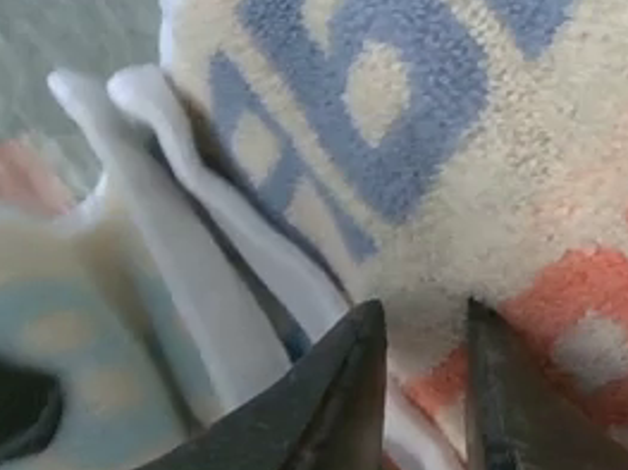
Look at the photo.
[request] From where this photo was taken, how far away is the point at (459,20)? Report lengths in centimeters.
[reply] I'd estimate 11.7 cm.
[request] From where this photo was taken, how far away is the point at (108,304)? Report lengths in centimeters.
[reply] I'd estimate 18.4 cm.
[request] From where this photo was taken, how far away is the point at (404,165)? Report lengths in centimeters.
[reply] I'd estimate 13.9 cm.
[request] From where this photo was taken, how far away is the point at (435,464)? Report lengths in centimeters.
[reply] I'd estimate 16.5 cm.
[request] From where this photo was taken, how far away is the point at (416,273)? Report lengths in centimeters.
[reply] I'd estimate 14.8 cm.
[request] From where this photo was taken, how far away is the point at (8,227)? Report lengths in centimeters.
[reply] I'd estimate 18.7 cm.
